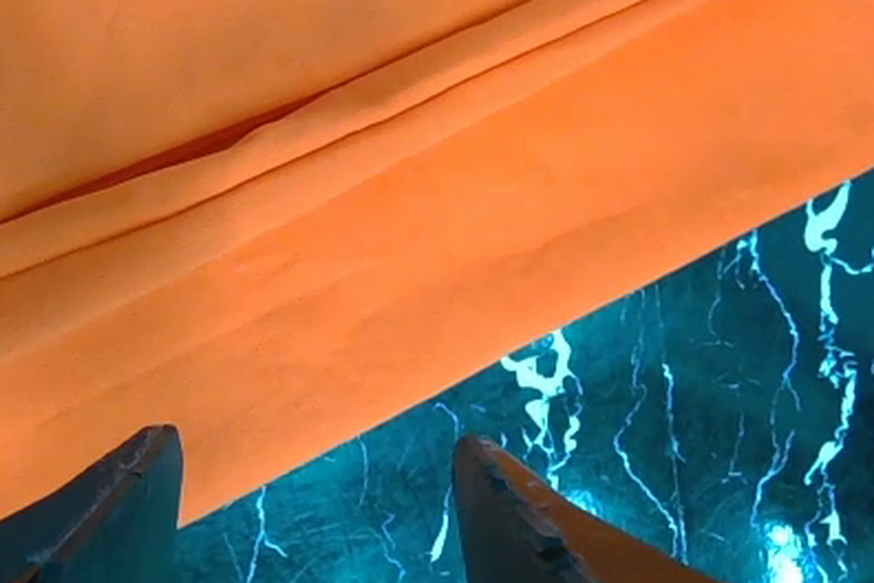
is the gripper right of the orange cloth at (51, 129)
Answer yes or no.
Answer:
yes
How far forward along the approach axis does the orange cloth sit relative to the gripper's fingertips (inches)? Just the number.
Answer:
3.7
